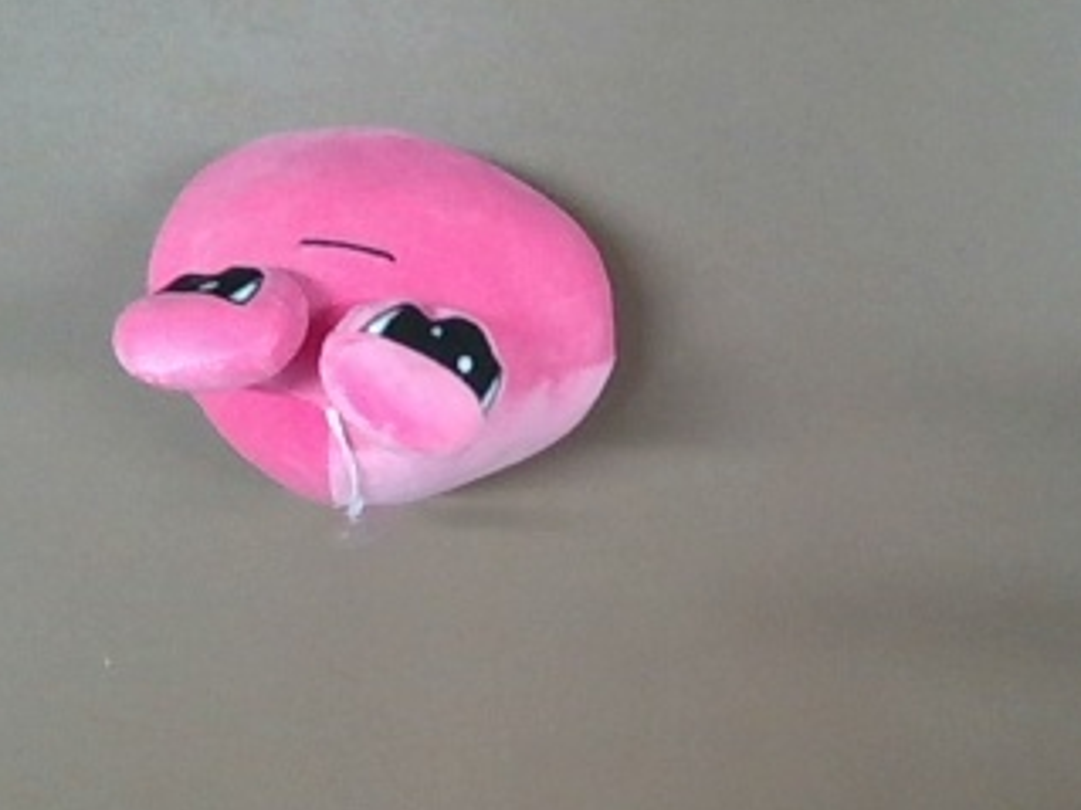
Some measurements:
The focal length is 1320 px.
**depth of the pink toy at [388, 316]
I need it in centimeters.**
40.7

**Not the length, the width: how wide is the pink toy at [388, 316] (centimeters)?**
16.4

